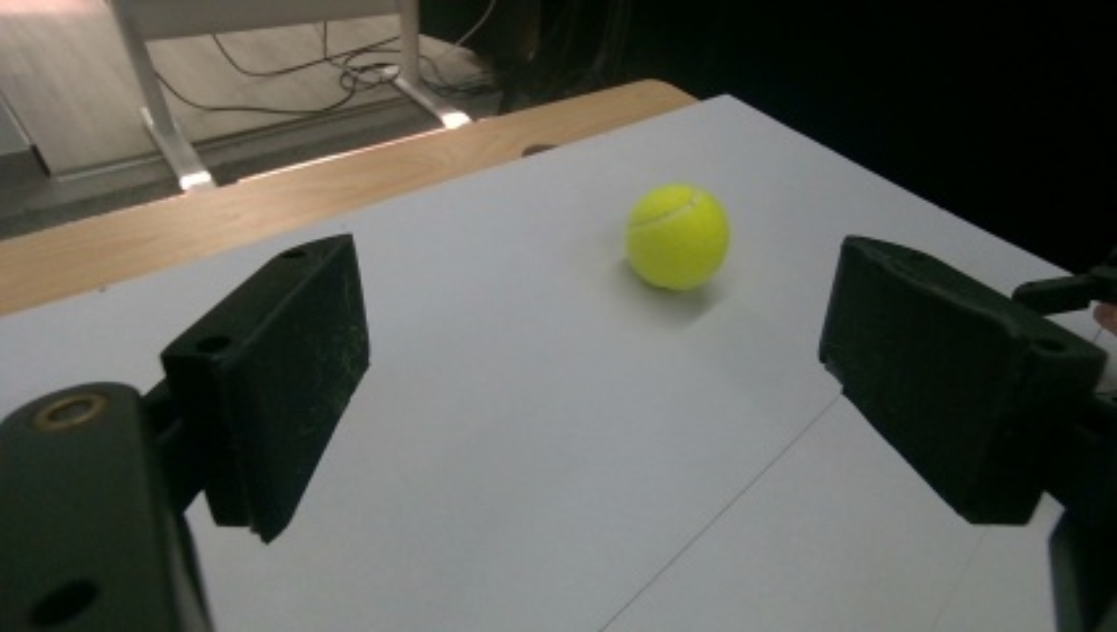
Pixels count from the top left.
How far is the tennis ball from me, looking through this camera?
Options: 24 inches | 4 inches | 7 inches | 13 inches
13 inches

